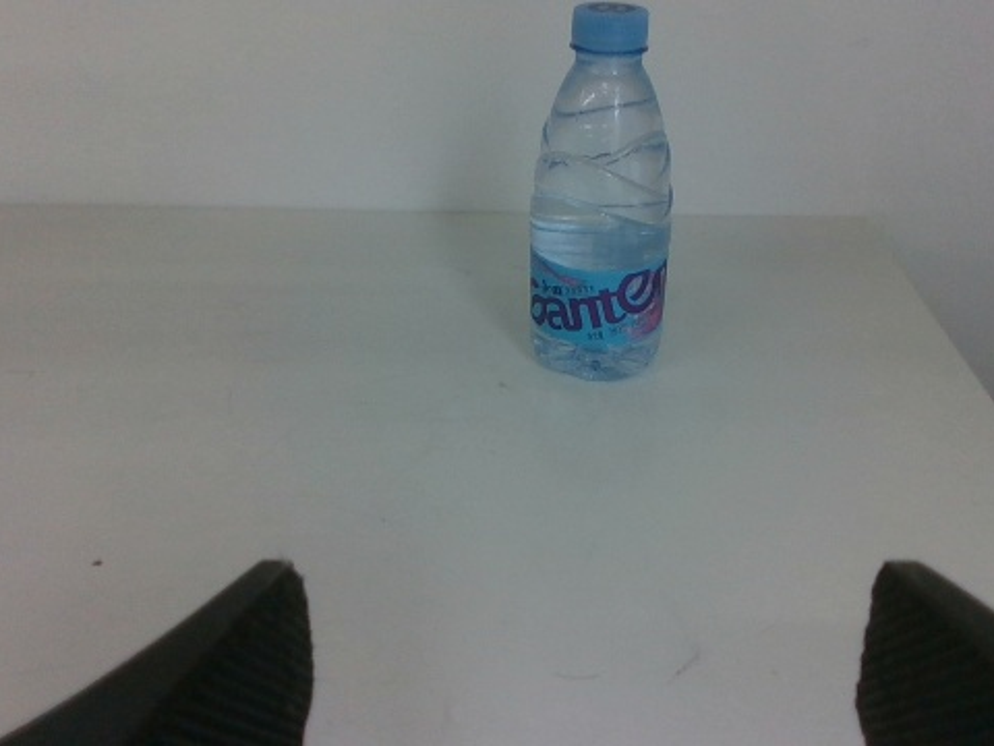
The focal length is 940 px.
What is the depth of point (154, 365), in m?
0.470
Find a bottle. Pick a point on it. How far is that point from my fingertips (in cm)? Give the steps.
Where the fingertips would meet: at (594, 622), depth ≈ 11.9 cm
Bottle: at (599, 210), depth ≈ 41.2 cm
Ahead = object depth - fingertip depth = 41.2 - 11.9 = 29.3 cm
Right of the fingertips ≈ 1.8 cm
Down from the fingertips ≈ -10.3 cm
Straight-line distance = √(ahead² + right² + down²) = √(29.3² + 1.8² + (-10.3)²) = 31.1 cm
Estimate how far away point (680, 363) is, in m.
0.476
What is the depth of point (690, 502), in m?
0.379
